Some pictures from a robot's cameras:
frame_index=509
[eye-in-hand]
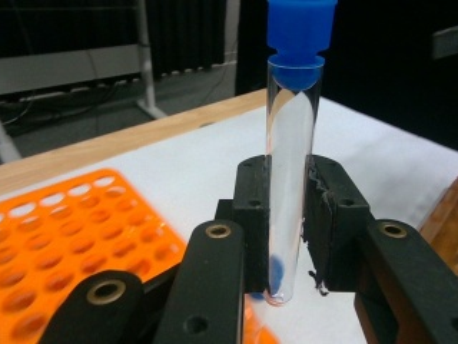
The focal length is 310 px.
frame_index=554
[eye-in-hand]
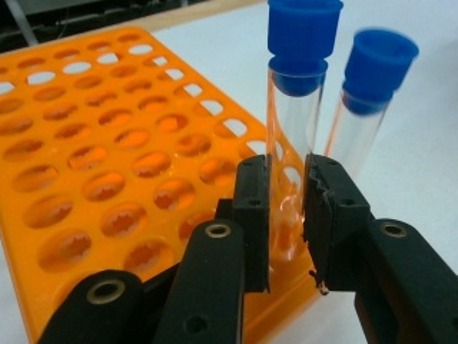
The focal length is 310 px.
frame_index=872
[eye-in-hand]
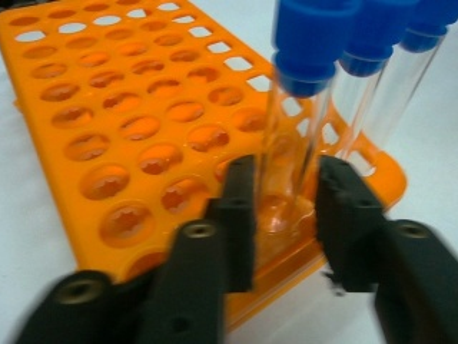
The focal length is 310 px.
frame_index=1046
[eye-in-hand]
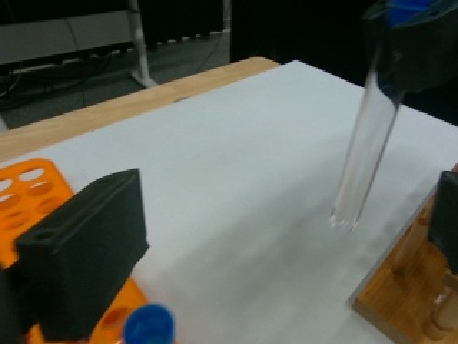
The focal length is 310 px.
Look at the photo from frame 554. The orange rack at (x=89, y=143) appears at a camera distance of 16.2cm.
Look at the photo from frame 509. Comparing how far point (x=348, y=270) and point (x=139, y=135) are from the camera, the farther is point (x=139, y=135).
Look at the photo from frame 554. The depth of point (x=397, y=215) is 18.0cm.
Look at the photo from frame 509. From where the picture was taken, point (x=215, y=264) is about 6.2cm away.
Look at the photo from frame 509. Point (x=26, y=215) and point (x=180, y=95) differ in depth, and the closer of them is point (x=26, y=215).
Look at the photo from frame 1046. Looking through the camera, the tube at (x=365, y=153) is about 12.3cm away.
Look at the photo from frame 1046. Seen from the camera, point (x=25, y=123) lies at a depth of 155.9cm.
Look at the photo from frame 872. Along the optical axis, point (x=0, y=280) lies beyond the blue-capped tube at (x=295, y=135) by 8.2cm.
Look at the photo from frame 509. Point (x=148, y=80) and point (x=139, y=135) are 141.8cm apart.
